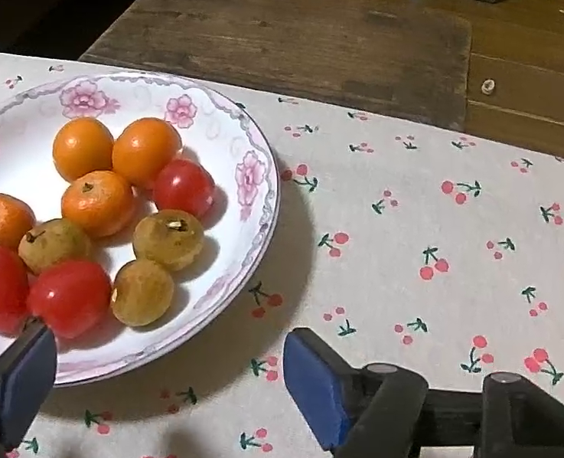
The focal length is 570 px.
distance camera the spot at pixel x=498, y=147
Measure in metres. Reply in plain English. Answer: Looking through the camera, the spot at pixel x=498, y=147 is about 0.290 metres away.
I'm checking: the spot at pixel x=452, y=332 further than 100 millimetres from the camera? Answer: yes
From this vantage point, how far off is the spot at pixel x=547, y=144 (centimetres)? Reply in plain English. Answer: The range from the camera to the spot at pixel x=547, y=144 is 70.7 centimetres.
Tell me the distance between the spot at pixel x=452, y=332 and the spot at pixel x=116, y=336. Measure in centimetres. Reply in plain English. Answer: From the spot at pixel x=452, y=332 to the spot at pixel x=116, y=336 it is 13.7 centimetres.
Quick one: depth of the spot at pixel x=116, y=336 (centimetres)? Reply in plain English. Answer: The range from the camera to the spot at pixel x=116, y=336 is 21.8 centimetres.
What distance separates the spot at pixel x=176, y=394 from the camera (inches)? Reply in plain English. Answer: Relative to the camera, the spot at pixel x=176, y=394 sits at a depth of 8.4 inches.
